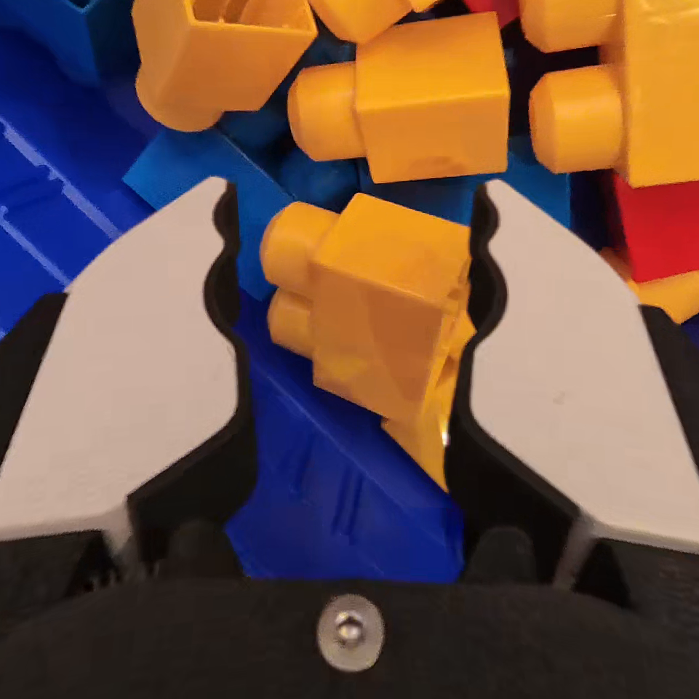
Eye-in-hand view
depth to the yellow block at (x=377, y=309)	0.16 m.
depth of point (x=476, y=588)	0.06 m.
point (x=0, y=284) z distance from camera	0.15 m.
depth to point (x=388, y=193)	0.18 m.
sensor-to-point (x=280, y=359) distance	0.21 m.
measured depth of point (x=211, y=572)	0.06 m.
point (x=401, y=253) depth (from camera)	0.16 m.
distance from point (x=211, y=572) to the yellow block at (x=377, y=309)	0.10 m.
